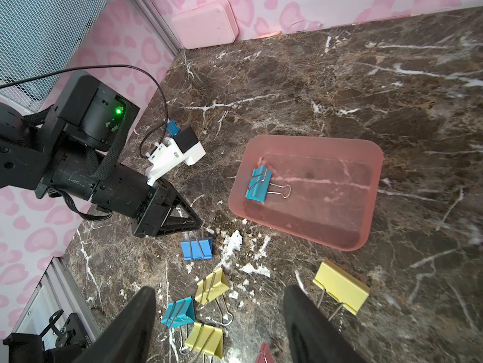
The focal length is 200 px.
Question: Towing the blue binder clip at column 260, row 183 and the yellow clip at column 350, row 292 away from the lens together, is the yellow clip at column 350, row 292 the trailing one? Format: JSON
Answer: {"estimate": "yes"}

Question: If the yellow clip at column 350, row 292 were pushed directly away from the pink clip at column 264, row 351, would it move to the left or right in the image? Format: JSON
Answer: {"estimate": "right"}

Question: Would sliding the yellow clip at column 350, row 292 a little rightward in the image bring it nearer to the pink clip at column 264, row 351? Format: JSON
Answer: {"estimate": "no"}

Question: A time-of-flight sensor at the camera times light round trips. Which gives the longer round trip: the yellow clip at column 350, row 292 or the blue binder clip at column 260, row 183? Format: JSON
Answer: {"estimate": "the blue binder clip"}

